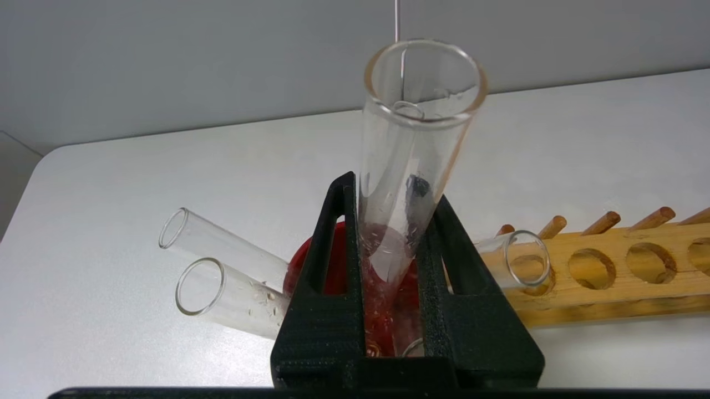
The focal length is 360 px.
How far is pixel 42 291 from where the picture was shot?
12.19 inches

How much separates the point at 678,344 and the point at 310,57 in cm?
34.2

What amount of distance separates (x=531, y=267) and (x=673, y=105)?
0.884 feet

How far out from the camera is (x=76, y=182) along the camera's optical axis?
36.4cm

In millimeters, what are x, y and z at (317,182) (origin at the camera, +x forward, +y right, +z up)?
(328, -31, 13)

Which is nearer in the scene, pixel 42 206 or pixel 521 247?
pixel 521 247

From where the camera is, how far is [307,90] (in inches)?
13.35

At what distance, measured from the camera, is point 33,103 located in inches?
13.14

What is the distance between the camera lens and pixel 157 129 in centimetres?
37.6

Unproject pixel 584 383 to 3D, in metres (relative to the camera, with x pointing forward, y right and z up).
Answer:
(0.233, 0.154, -0.123)

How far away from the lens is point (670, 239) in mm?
182

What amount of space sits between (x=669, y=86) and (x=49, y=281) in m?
0.593

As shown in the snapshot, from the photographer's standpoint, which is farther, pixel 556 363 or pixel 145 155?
pixel 145 155

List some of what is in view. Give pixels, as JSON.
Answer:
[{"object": "clear glass tube", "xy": [413, 167]}, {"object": "red cup", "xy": [336, 271]}]

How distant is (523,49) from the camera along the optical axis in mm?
310

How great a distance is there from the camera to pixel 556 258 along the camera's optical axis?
0.185 meters

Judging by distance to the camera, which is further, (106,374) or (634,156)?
(634,156)

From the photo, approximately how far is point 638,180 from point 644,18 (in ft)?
0.439
